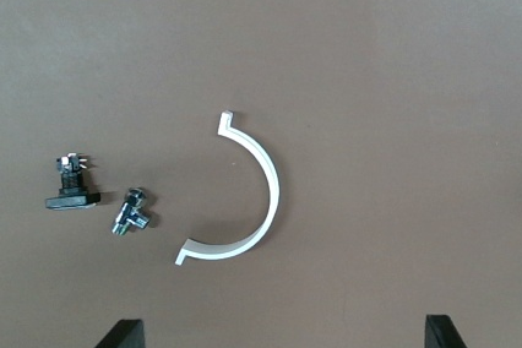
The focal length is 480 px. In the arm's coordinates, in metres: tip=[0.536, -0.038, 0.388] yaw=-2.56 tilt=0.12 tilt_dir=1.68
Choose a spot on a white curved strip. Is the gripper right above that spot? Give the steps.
White curved strip: pixel (192, 248)
Where the gripper would land: (326, 137)
Offset right in the image ~ -0.163 m
Offset up in the image ~ -0.131 m
Image right, in the arm's axes = (cos(yaw), sin(yaw)) = (cos(-2.56), sin(-2.56)) = (-0.836, -0.549)
Image up, in the arm's axes = (-sin(yaw), cos(yaw)) = (0.549, -0.836)
Move = offset right * image right + offset up * image up = -0.163 * (-0.836, -0.549) + (-0.131) * (0.549, -0.836) = (0.064, 0.199) m
New position = tip + move = (0.536, -0.038) + (0.064, 0.199) = (0.600, 0.161) m
Length of the move = sqrt(0.064**2 + 0.199**2) = 0.209 m
Lined up (within 0.02 m)? 0.209 >= 0.02, so no
